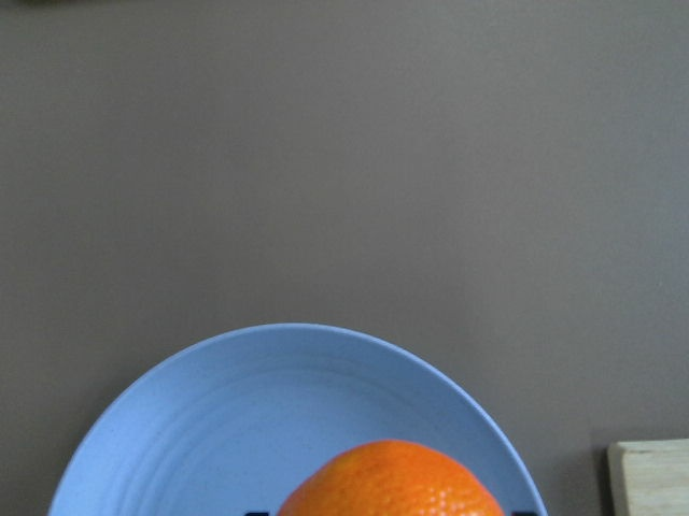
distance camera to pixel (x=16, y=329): 27.1 cm.
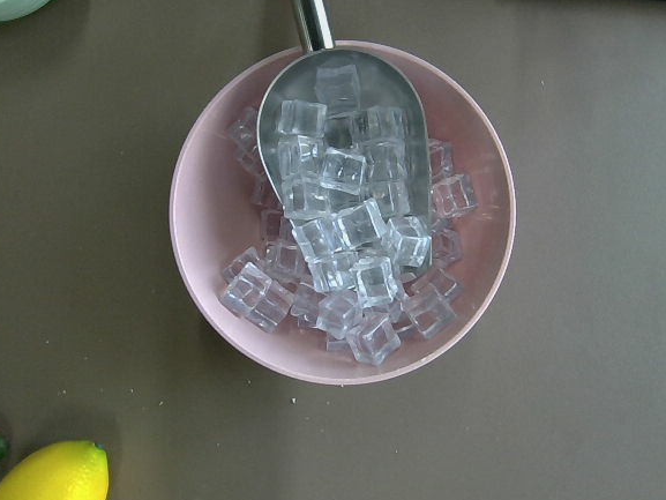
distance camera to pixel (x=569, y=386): 39.3 cm.
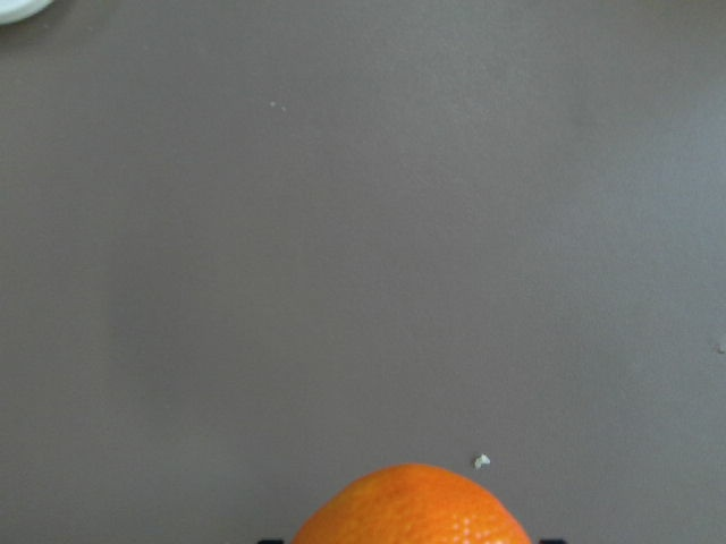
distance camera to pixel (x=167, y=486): 21.4 cm.
